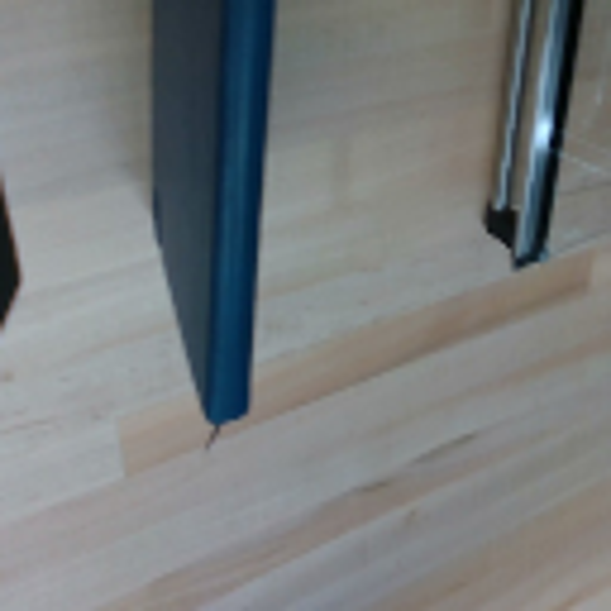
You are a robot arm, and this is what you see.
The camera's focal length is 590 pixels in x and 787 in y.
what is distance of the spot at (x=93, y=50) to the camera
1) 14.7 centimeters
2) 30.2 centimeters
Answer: 2
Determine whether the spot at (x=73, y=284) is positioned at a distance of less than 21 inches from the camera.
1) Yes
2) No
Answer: 1
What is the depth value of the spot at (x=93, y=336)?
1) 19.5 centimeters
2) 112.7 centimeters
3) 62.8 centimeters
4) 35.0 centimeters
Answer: 4
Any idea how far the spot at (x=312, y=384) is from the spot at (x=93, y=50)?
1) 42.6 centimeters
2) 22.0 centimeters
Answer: 2
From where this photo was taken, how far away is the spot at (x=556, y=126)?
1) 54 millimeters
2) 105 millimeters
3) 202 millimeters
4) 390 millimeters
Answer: 4
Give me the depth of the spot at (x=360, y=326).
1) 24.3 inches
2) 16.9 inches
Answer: 2
